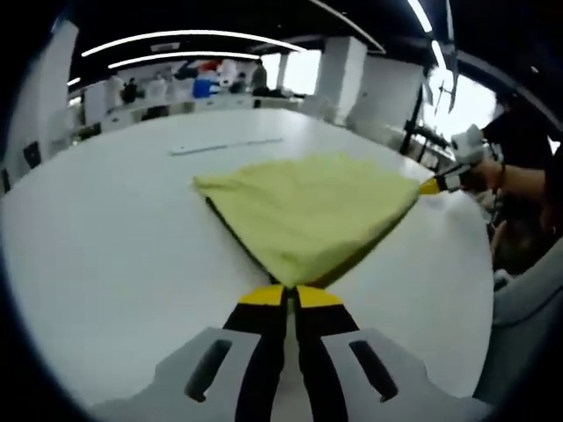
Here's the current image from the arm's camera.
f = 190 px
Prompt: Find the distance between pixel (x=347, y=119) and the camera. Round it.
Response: 372 cm

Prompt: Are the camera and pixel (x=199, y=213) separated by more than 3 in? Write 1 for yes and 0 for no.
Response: 1

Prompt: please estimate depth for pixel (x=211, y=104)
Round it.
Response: 184 cm

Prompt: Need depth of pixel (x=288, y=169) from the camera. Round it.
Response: 30 cm

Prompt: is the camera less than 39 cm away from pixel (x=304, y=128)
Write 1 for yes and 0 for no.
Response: 0

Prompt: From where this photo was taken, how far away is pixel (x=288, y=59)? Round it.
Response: 482 cm

